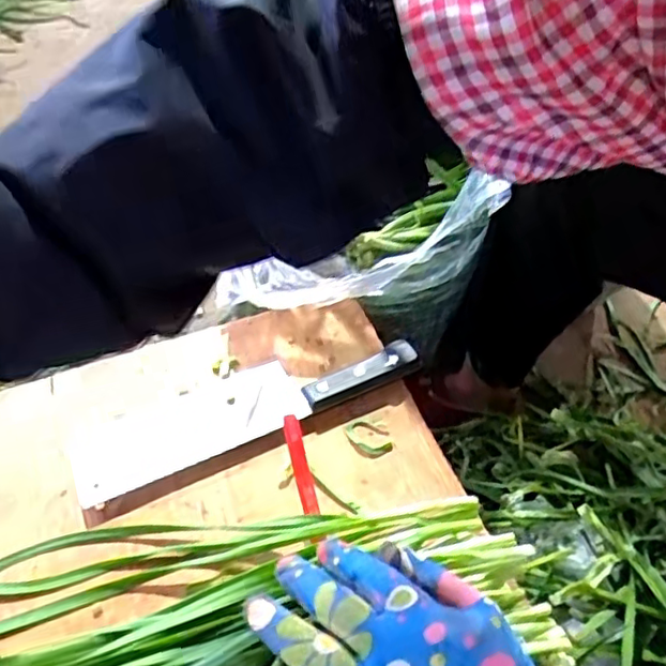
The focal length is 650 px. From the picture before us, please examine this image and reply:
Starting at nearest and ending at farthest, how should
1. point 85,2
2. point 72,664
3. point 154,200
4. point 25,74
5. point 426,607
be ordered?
1. point 154,200
2. point 426,607
3. point 72,664
4. point 25,74
5. point 85,2

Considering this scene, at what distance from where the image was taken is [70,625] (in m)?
0.410

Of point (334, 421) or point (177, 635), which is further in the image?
point (334, 421)

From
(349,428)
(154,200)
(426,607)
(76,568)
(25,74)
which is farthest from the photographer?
(25,74)

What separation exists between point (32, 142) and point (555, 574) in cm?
49.1

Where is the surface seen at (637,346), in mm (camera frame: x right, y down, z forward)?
(414, 18, 888)

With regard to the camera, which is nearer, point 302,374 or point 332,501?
point 332,501

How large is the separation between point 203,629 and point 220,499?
119 millimetres

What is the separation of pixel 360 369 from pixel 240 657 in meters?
0.242

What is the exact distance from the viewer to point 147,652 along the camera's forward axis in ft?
1.142

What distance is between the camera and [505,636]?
0.317 metres

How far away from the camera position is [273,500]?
0.465 meters

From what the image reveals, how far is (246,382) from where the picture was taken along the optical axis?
0.526 metres

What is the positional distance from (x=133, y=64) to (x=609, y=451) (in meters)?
0.524

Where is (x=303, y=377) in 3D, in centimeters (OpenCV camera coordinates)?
(-2.4, 3.6, 53.2)

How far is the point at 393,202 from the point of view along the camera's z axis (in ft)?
1.003

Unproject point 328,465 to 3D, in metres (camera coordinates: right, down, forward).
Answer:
(-0.004, 0.097, 0.478)

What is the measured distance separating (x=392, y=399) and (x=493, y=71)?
314mm

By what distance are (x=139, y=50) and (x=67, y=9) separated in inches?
71.47

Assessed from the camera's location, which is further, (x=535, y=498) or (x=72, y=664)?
(x=535, y=498)

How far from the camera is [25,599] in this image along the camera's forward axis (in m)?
0.422

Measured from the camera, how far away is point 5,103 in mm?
1461

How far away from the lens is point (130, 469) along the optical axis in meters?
0.476
